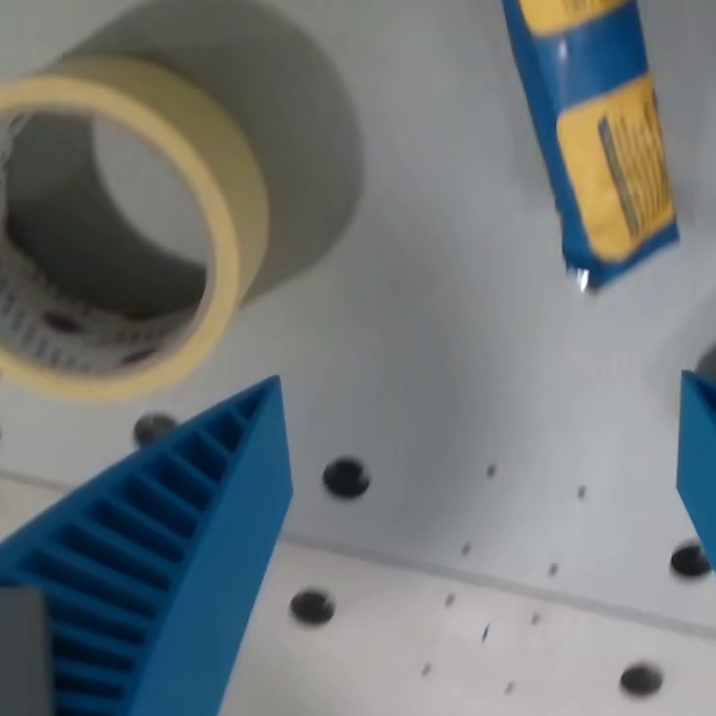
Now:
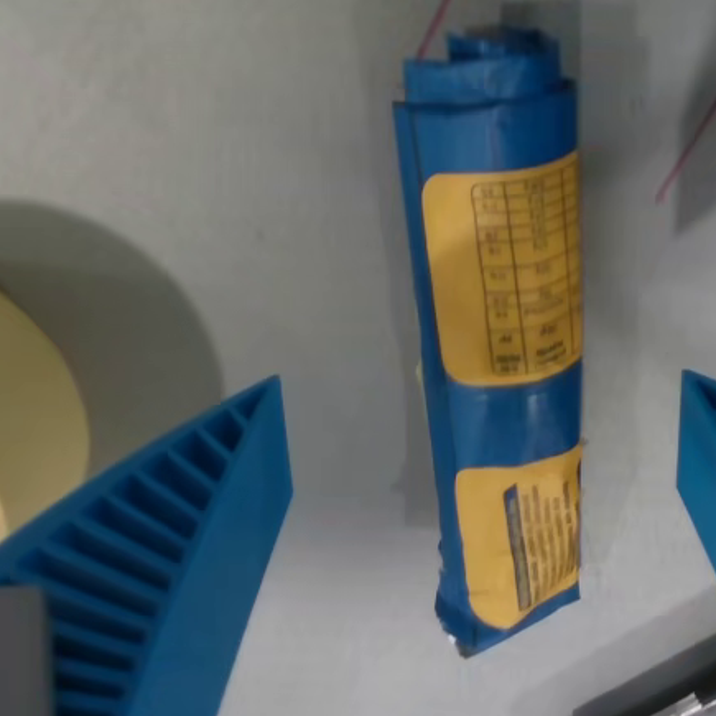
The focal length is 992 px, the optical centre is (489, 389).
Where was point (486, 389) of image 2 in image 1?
[564, 32]
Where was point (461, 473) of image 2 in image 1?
[560, 119]
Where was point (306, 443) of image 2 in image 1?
[431, 154]
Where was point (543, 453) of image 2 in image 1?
[622, 81]
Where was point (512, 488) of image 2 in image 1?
[603, 120]
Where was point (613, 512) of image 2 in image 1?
[694, 160]
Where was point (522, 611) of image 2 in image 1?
[633, 238]
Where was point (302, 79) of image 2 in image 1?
out of view
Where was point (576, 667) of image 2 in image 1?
[693, 317]
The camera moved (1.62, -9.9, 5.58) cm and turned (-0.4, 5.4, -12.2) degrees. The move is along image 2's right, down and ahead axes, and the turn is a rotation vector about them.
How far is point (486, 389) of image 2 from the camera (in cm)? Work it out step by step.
Match in image 1: (564, 32)
Lens distortion: small
Without the rotation = (564, 32) rotated by (0.4, -5.4, 12.2) degrees = (545, 40)
Parallax in y = 40 - 389 = -349 px
Pixels from centre = 40 - 389 = -349 px
Depth = (focal length * move down - pixels from centre * move ahead) / parallax = (992 * (-9.9) - (-349) * 5.58) / (-349) = (-9820.8 - (-1947.42)) / (-349) = -7873.38 / (-349) = 22.6 cm
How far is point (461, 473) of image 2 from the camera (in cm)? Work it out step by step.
Match in image 1: (560, 119)
Lens distortion: small
Without the rotation = (560, 119) rotated by (0.4, -5.4, 12.2) degrees = (523, 124)
Parallax in y = 124 - 473 = -349 px
Pixels from centre = 124 - 389 = -265 px
Depth = (focal length * move down - pixels from centre * move ahead) / parallax = (992 * (-9.9) - (-265) * 5.58) / (-349) = (-9820.8 - (-1478.7)) / (-349) = -8342.1 / (-349) = 23.9 cm
